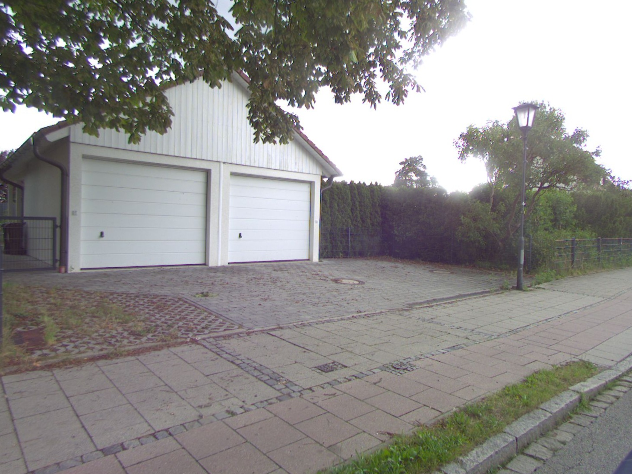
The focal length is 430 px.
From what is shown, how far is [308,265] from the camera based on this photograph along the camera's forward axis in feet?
37.8

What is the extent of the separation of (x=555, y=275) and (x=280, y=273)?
7.54 m

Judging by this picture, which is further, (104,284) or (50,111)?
(104,284)

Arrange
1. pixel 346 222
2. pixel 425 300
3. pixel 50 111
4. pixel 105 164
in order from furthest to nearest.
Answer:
pixel 346 222 → pixel 105 164 → pixel 425 300 → pixel 50 111

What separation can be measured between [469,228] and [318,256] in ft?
16.8

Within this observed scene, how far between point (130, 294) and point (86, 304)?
80 cm

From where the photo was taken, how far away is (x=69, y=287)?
6858mm

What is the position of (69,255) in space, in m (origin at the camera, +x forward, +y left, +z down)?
(8.34, 4.87, 0.36)

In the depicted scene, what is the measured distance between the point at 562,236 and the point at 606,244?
321 centimetres

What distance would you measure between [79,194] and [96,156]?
0.85 meters

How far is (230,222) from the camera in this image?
10922 millimetres

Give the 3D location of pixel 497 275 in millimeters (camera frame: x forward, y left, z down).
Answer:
(11550, -4825, 989)

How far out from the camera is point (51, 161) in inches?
381

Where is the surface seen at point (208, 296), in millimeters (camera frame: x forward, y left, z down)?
(6945, 1757, 932)

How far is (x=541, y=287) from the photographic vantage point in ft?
34.1

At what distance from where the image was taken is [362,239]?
16015mm

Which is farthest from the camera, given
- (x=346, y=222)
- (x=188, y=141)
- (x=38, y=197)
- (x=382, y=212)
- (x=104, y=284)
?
(x=382, y=212)

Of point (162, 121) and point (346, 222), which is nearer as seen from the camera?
point (162, 121)

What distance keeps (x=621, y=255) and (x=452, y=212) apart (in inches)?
269

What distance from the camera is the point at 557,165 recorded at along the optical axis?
11.6 metres

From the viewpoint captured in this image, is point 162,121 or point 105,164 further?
point 105,164

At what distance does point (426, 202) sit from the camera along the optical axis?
51.6 feet

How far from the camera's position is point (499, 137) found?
1253cm
